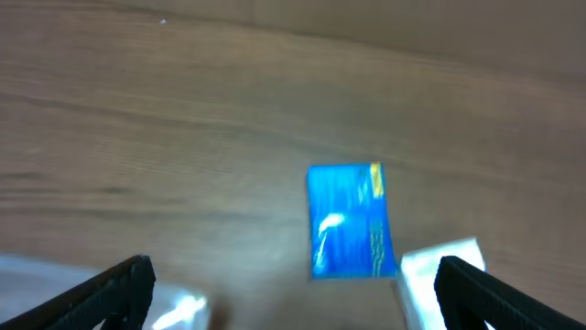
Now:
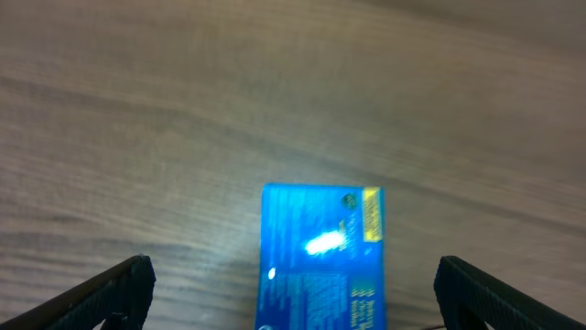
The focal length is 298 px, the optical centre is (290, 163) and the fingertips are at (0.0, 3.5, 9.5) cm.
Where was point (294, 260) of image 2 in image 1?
[332, 211]
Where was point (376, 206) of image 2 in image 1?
[379, 174]
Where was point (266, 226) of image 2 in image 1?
[313, 192]
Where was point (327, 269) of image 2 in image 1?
[353, 214]
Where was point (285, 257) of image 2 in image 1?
[326, 210]
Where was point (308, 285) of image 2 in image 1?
[342, 225]
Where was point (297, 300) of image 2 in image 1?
[336, 234]
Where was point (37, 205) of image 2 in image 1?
[160, 193]
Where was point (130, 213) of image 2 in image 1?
[219, 193]
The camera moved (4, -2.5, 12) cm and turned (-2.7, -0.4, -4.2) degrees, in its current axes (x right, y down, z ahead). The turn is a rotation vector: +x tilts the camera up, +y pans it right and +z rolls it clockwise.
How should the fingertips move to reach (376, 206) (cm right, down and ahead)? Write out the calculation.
In image 1: (379, 174)
Lens distortion: small
With the camera's turn undone = (379, 174) rotated by (2.7, 0.4, 4.2) degrees = (381, 167)
Shift in y = 167 - 206 = -39 px
Pixels from centre = 167 - 163 = 4 px
Depth = (focal length * move down - pixels from centre * move ahead) / shift = (298 * (-2.5) - 4 * 12) / (-39) = (-745 - 48) / (-39) = -793 / (-39) = 20.3 cm
Right of the camera = (x - centre x) * depth / focal length = (376 - 290) * 20.3 / 298 = 5.9 cm
Down from the camera = (y - centre y) * depth / focal length = (206 - 163) * 20.3 / 298 = 2.9 cm
Offset = (right, down, depth) - fingertips = (5.9, 2.9, 20.3) - (0.0, 3.5, 9.5) = (5.9, -0.6, 10.8) cm
Would closing now pinch that exact spot? no
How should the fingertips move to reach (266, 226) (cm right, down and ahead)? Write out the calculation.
In image 1: (313, 192)
Lens distortion: small
With the camera's turn undone = (313, 192) rotated by (2.7, 0.4, 4.2) degrees = (313, 180)
Shift in x = 313 - 266 = 47 px
Pixels from centre = 313 - 290 = 23 px
Depth = (focal length * move right - pixels from centre * move ahead) / shift = (298 * 4 - 23 * 12) / 47 = (1192 - 276) / 47 = 916 / 47 = 19.5 cm
Right of the camera = (x - centre x) * depth / focal length = (266 - 290) * 19.5 / 298 = -1.6 cm
Down from the camera = (y - centre y) * depth / focal length = (226 - 163) * 19.5 / 298 = 4.1 cm
Offset = (right, down, depth) - fingertips = (-1.6, 4.1, 19.5) - (0.0, 3.5, 9.5) = (-1.6, 0.6, 10.0) cm
Would closing now pinch that exact spot? no
